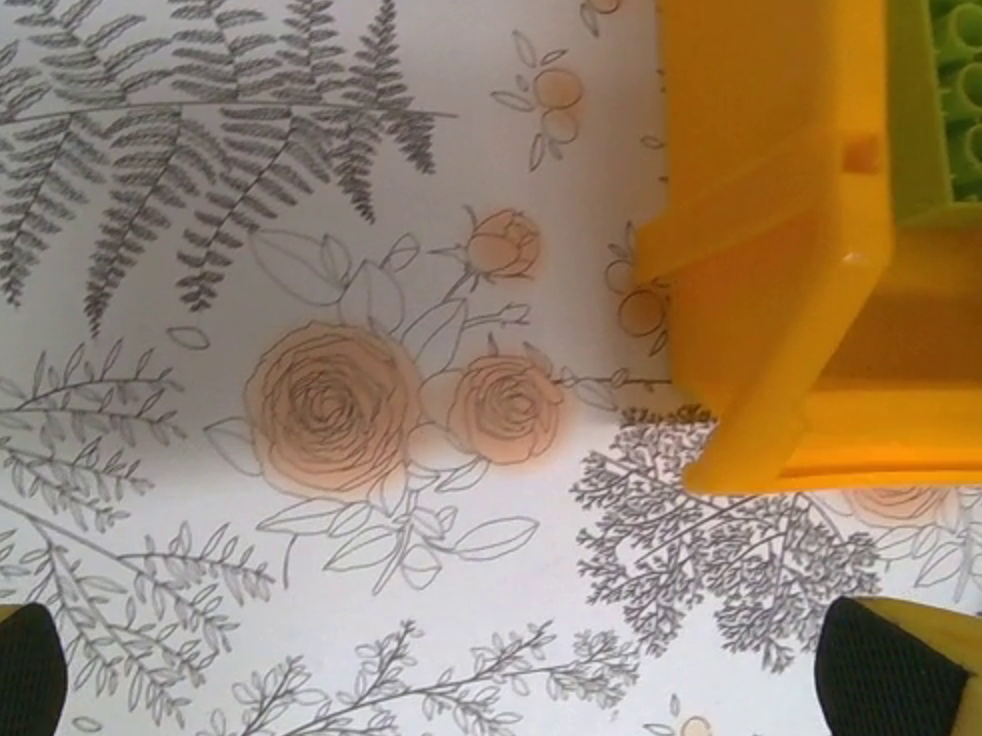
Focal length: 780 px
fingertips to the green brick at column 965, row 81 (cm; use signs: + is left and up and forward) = -14, 5, 14
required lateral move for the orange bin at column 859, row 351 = right
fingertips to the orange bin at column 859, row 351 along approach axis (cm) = 11
